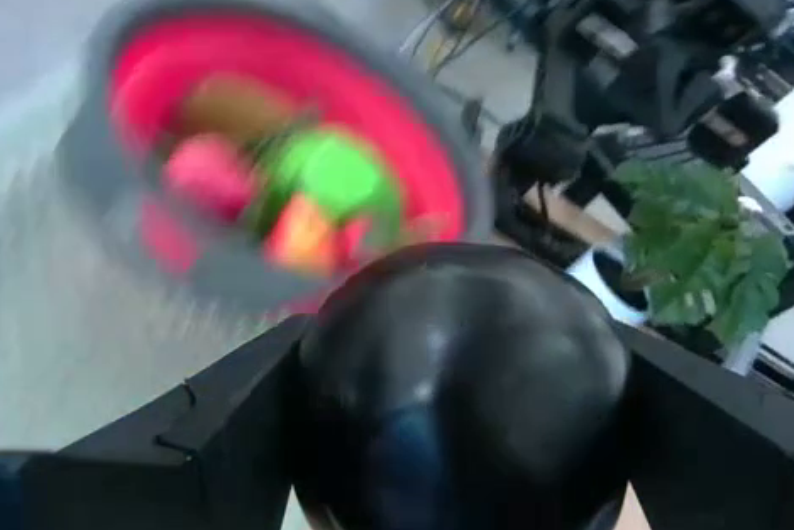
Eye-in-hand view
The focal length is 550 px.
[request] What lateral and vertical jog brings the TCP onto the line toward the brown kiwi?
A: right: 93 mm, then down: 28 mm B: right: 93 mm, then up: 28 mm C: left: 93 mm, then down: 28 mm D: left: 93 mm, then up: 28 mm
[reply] D
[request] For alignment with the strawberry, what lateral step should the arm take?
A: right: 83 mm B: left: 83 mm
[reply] B
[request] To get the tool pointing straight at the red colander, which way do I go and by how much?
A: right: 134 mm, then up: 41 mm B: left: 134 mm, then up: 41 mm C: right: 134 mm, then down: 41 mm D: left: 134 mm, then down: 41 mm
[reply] B
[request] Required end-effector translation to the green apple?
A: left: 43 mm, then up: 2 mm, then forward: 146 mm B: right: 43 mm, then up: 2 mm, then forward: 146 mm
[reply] A
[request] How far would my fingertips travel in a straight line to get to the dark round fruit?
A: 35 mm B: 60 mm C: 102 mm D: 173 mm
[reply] A
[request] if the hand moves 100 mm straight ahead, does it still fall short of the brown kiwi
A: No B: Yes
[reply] B
